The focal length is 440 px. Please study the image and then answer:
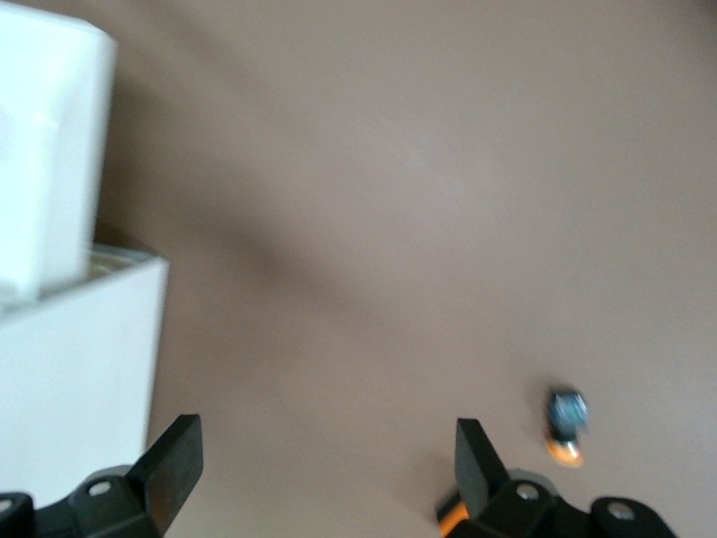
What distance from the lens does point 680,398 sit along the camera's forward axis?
20.95 inches

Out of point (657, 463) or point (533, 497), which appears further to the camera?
point (657, 463)

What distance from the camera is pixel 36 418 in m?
0.335

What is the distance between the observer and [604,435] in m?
0.540

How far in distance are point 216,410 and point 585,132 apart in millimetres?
534

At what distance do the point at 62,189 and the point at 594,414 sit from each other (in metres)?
0.607

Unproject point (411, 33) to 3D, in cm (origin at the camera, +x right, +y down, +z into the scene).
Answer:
(5.3, -24.8, 44.9)

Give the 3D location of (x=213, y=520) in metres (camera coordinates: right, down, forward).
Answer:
(-0.192, 0.325, 0.559)

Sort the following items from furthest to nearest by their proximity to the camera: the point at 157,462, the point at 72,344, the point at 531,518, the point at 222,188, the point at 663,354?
1. the point at 663,354
2. the point at 222,188
3. the point at 72,344
4. the point at 157,462
5. the point at 531,518

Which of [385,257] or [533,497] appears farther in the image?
[385,257]

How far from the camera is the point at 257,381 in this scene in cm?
52.2

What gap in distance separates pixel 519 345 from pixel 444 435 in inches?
5.72

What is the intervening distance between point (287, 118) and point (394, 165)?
4.96 inches

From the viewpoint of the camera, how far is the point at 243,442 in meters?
0.538

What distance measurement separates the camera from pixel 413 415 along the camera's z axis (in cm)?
53.2

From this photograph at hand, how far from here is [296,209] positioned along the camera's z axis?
1.583 ft

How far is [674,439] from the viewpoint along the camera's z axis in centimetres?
54.3
